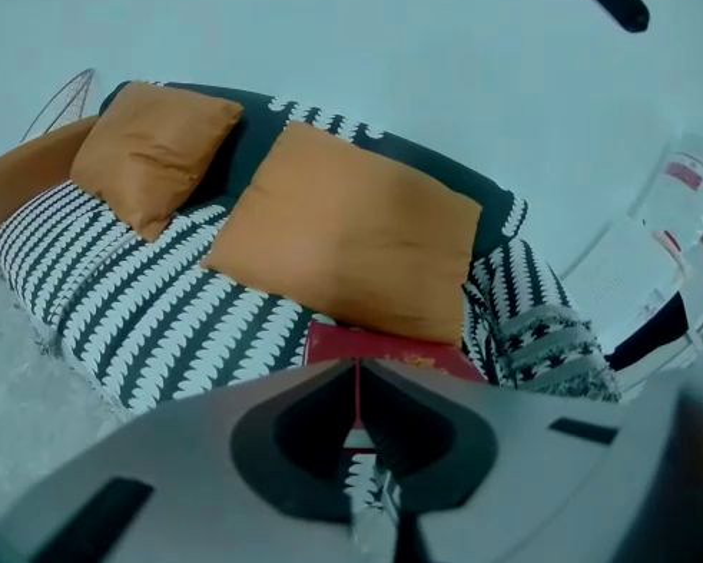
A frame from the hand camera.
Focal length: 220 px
Q: What distance separates the book seen at x=391, y=350 from the camera?
a: 16.8 centimetres
b: 12.0 centimetres
c: 23.6 centimetres
d: 33.2 centimetres
A: d: 33.2 centimetres
Q: What distance separates the spot at pixel x=221, y=378 from the camera?
a: 44.4 centimetres
b: 25.9 centimetres
c: 130.7 centimetres
d: 76.2 centimetres
A: b: 25.9 centimetres
Q: What distance separates the draped armrest seen at x=546, y=323 from the camera?
a: 58.6 centimetres
b: 101.4 centimetres
c: 33.8 centimetres
d: 175.4 centimetres
A: c: 33.8 centimetres
Q: What distance separates the spot at pixel x=391, y=166 from the camera?
a: 10.6 centimetres
b: 37.9 centimetres
c: 5.6 centimetres
d: 20.0 centimetres
A: b: 37.9 centimetres
Q: What distance separates the spot at pixel x=232, y=162 from the camera?
a: 292.6 centimetres
b: 87.5 centimetres
c: 160.0 centimetres
d: 47.9 centimetres
A: d: 47.9 centimetres
Q: What distance separates the spot at pixel x=357, y=73 from the camera?
a: 37.0 centimetres
b: 18.2 centimetres
A: a: 37.0 centimetres
Q: Depth reading at the spot at pixel x=226, y=350?
a: 61.2 centimetres
b: 132.2 centimetres
c: 13.1 centimetres
d: 28.4 centimetres
A: d: 28.4 centimetres
Q: dist the draped armrest seen at x=546, y=323 to the book seen at x=391, y=350?
a: 32.0 centimetres
b: 5.2 centimetres
c: 17.4 centimetres
d: 9.5 centimetres
A: a: 32.0 centimetres
